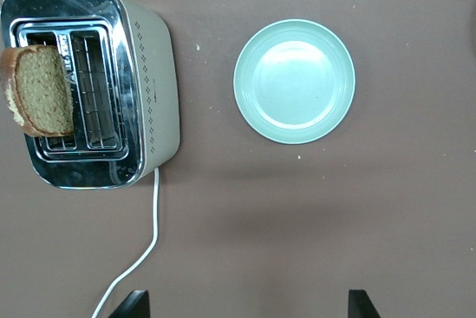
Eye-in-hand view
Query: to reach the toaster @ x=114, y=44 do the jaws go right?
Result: nope
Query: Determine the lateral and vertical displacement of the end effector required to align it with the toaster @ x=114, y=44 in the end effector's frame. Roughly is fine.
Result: left by 18cm, up by 19cm
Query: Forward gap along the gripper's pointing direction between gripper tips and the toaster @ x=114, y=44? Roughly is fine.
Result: about 24cm
